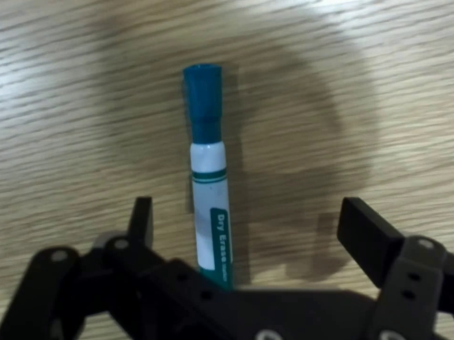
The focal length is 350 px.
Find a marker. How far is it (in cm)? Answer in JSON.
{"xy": [203, 73], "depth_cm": 15.1}
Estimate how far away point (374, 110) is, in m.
0.168
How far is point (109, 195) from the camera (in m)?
0.190
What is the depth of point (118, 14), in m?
0.162
